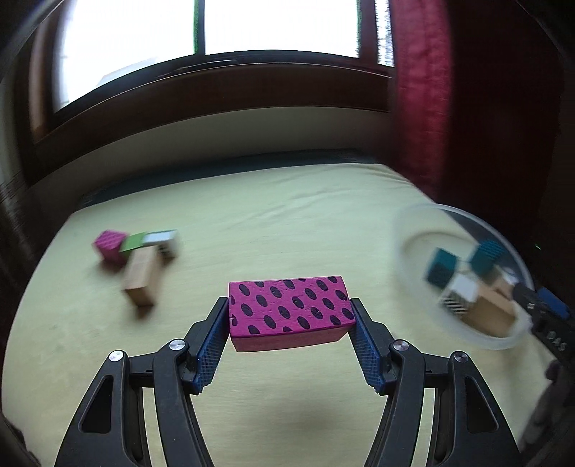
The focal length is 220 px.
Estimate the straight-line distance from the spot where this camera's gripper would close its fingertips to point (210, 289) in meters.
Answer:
0.107

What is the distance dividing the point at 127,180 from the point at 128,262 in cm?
31.4

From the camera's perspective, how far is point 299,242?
0.844 feet

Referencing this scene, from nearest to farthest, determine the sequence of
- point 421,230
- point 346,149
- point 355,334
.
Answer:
point 355,334 < point 421,230 < point 346,149

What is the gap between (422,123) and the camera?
14.10 inches

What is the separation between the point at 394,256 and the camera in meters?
0.238

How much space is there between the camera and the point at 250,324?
90mm

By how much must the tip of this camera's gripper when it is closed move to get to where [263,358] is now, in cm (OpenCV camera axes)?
(-1.8, 5.5, 2.4)

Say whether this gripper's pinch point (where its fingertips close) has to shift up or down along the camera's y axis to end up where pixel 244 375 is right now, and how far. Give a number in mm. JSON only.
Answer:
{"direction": "down", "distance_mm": 65}

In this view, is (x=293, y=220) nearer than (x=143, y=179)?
Yes

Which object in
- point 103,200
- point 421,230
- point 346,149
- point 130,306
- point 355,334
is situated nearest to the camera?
point 355,334

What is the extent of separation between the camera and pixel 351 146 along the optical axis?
0.545 meters

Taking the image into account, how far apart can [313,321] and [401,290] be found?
150 millimetres

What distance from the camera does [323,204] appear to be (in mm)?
320

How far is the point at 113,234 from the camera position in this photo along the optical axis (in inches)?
8.85

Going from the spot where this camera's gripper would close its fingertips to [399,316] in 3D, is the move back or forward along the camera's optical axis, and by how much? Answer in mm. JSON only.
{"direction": "forward", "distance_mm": 47}

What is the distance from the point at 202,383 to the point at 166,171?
0.495 metres

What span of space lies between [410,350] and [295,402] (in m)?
0.102

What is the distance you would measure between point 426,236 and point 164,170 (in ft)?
1.769

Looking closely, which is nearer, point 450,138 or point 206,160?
point 450,138

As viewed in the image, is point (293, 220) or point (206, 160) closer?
point (293, 220)

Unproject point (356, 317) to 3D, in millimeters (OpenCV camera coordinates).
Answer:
(33, 35, 97)

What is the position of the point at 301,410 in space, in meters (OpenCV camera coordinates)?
(0.010, 0.117, 0.122)

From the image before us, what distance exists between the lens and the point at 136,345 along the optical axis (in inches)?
5.95

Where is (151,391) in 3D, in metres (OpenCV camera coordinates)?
(-0.110, 0.119, 0.122)

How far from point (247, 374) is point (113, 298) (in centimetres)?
17.7

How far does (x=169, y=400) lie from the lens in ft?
0.149
